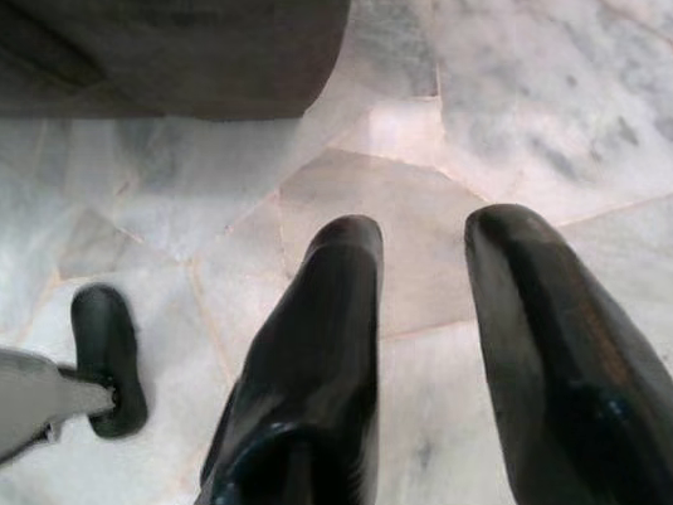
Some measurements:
Operator: Compute the depth of the spot at pixel (166, 187) in camera coordinates. Answer in centimetres. Tell me briefly.
Robot: From the viewpoint of this photo, the spot at pixel (166, 187) is 66.3 cm away.
Operator: Compute the depth of the spot at pixel (162, 402) in camera coordinates. Answer in centimetres. Tell me briefly.
Robot: From the viewpoint of this photo, the spot at pixel (162, 402) is 66.4 cm away.
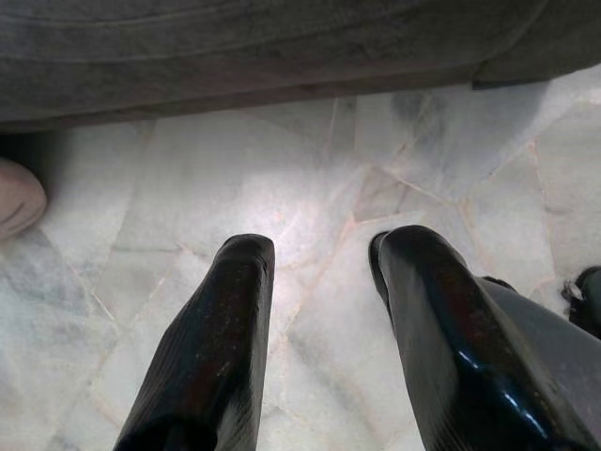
Operator: Compute the depth of the spot at pixel (228, 54) in camera coordinates. Answer in centimetres. Tell me briefly.
Robot: From the viewpoint of this photo, the spot at pixel (228, 54) is 33.3 cm away.
Operator: Compute the depth of the spot at pixel (358, 182) in camera coordinates. Answer in centimetres. Tell me briefly.
Robot: From the viewpoint of this photo, the spot at pixel (358, 182) is 64.7 cm away.
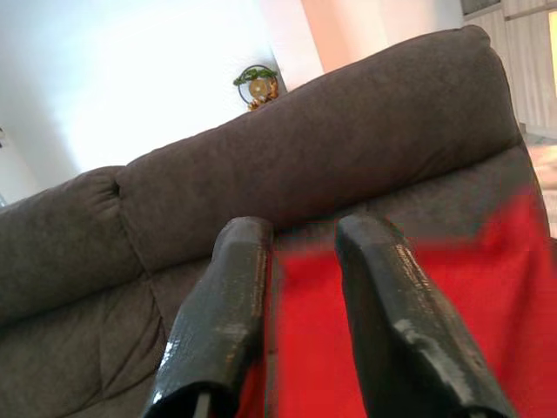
Operator: Compute the depth of the spot at pixel (446, 121) in camera coordinates. Answer in centimetres. Tell me briefly.
Robot: From the viewpoint of this photo, the spot at pixel (446, 121) is 52.0 cm away.
Operator: Compute the depth of the spot at pixel (446, 302) in camera coordinates. Answer in centimetres. Tell me briefly.
Robot: From the viewpoint of this photo, the spot at pixel (446, 302) is 6.2 cm away.
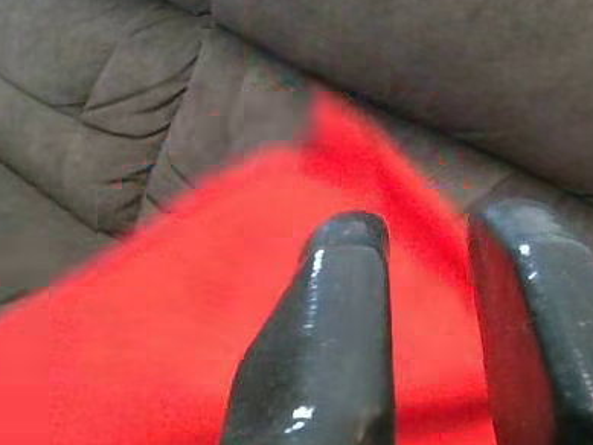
Operator: Compute the depth of the spot at pixel (28, 22) in camera coordinates. Answer in centimetres. Tell me briefly.
Robot: From the viewpoint of this photo, the spot at pixel (28, 22) is 91.2 cm away.
Operator: Compute the depth of the spot at pixel (340, 25) in camera coordinates. Answer in centimetres. Tell me briefly.
Robot: From the viewpoint of this photo, the spot at pixel (340, 25) is 59.0 cm away.
